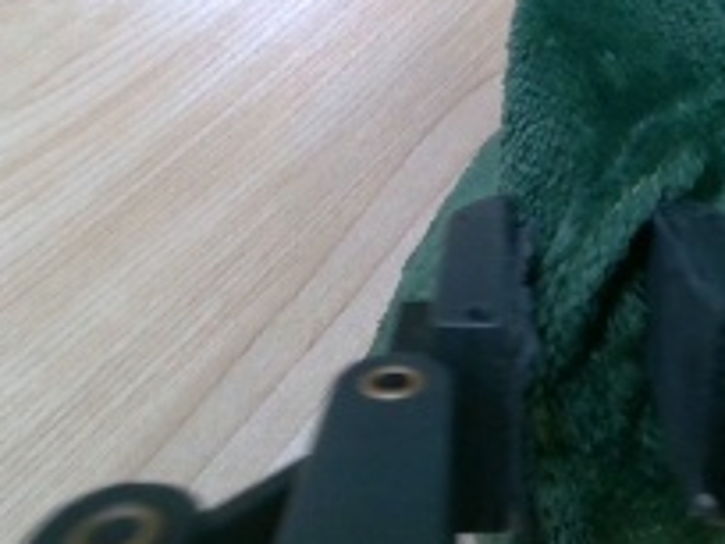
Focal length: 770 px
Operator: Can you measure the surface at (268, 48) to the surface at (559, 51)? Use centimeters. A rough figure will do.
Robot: approximately 14 cm
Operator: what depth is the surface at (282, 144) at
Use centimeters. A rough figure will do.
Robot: approximately 20 cm
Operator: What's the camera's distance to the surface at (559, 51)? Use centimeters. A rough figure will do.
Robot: approximately 10 cm
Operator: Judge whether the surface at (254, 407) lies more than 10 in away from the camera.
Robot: nope
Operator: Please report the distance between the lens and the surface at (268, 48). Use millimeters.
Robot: approximately 219 mm
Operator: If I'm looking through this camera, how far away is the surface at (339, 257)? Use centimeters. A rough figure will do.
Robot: approximately 19 cm
